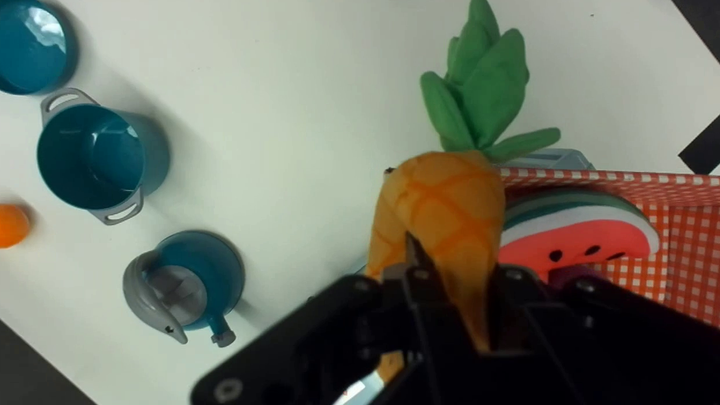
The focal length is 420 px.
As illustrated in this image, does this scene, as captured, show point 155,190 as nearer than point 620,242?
No

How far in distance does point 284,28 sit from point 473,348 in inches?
19.78

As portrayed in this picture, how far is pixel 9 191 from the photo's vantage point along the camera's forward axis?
536 millimetres

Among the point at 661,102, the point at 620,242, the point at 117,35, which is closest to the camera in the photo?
the point at 620,242

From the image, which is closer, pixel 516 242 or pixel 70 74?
pixel 516 242

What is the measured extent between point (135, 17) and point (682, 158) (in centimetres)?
71.3

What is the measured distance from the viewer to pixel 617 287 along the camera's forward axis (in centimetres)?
11.9

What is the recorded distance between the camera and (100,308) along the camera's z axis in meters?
0.560

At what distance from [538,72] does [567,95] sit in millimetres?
48

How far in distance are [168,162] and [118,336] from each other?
244 millimetres

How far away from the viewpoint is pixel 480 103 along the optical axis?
0.185 metres

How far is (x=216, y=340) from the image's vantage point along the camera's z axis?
485mm

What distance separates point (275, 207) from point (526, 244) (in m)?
0.357

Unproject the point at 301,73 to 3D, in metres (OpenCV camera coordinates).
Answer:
(-0.072, -0.159, 0.524)

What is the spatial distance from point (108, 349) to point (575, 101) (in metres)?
0.691

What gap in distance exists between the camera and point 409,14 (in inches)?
20.37

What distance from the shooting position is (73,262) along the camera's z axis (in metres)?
0.551

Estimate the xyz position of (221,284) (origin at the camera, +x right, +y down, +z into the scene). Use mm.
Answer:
(-166, 98, 510)

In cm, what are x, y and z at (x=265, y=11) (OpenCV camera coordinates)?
(-11.4, -23.0, 51.1)

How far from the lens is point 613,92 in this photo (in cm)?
54.0

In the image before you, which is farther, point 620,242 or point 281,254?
point 281,254

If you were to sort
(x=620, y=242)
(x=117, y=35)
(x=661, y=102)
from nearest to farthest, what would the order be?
1. (x=620, y=242)
2. (x=117, y=35)
3. (x=661, y=102)

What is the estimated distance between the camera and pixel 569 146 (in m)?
0.547
